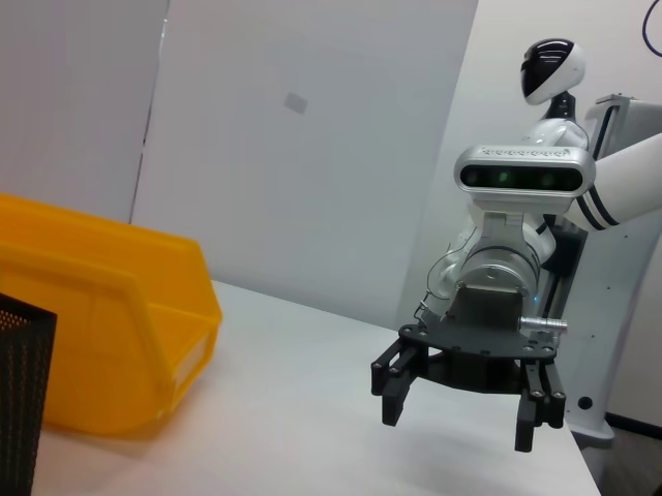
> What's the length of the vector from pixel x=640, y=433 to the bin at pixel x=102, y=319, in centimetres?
The segment joining pixel x=640, y=433 and the bin at pixel x=102, y=319 has a length of 274.3 cm.
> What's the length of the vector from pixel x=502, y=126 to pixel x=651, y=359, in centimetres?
The segment joining pixel x=502, y=126 and pixel x=651, y=359 has a length of 112.2 cm.
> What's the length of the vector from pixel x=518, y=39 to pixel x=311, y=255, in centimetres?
The segment joining pixel x=518, y=39 and pixel x=311, y=255 has a length of 190.3 cm.
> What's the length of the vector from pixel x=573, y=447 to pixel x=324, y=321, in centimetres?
The segment joining pixel x=573, y=447 and pixel x=324, y=321 has a length of 32.5 cm.
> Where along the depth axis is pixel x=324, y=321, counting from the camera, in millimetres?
From the lens, pixel x=324, y=321 is about 801 mm away.
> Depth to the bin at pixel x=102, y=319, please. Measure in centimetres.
The bin at pixel x=102, y=319 is at a depth of 40.5 cm.
